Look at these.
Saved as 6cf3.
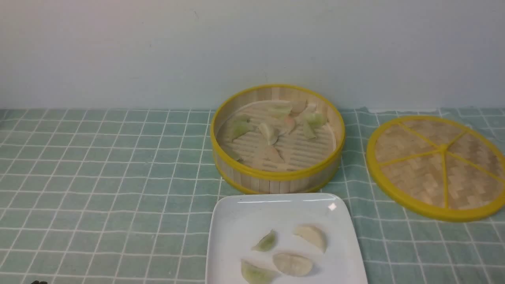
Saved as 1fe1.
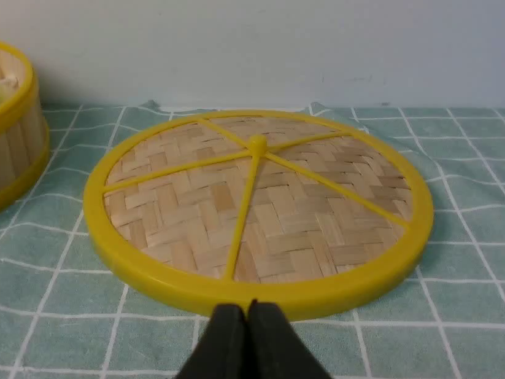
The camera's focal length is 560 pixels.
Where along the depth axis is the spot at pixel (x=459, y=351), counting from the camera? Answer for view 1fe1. Depth: 31.2 cm.
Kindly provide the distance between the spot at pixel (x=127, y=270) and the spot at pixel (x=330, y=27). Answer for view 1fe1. Just about 32.1 cm.
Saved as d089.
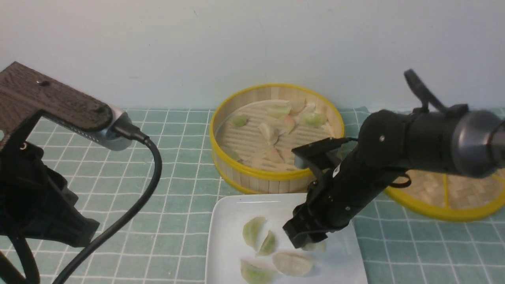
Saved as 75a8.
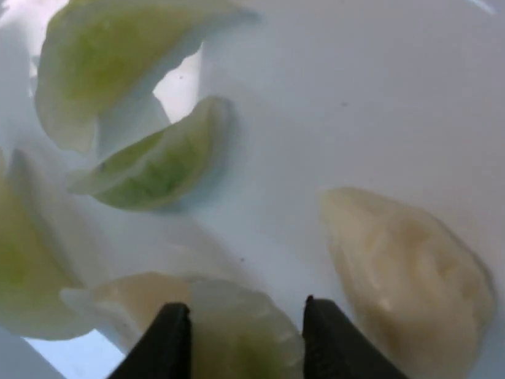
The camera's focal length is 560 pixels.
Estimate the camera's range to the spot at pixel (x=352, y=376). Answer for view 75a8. Close to 8.4 cm.
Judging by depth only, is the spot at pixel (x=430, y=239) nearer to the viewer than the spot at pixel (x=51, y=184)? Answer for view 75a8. yes
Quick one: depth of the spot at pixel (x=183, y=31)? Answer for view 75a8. I'd say 15.4 cm.
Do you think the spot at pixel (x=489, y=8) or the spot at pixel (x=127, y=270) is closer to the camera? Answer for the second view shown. That's the spot at pixel (x=127, y=270).
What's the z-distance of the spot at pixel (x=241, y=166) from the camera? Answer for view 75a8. Roughly 15.4 cm from the viewpoint.
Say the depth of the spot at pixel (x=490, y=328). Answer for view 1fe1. That's 32.7 cm.
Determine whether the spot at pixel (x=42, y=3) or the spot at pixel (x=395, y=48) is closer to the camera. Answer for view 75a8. The nearer one is the spot at pixel (x=395, y=48).
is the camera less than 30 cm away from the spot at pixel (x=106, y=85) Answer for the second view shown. no
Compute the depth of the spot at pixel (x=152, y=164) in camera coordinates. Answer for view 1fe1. Approximately 42.9 cm.
